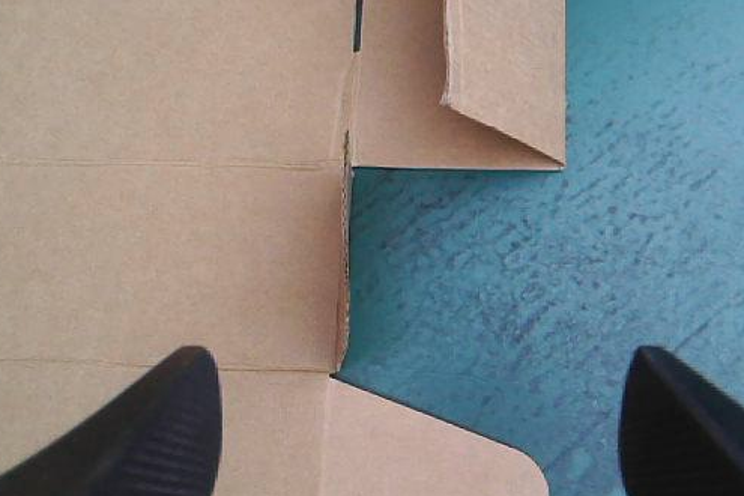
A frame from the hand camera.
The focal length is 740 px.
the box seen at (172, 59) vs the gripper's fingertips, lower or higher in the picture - Higher.
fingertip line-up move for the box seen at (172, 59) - Left: 4.8 in / up: 0.3 in.
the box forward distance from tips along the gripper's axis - 10.9 in.
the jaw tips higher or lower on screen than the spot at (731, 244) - Lower.
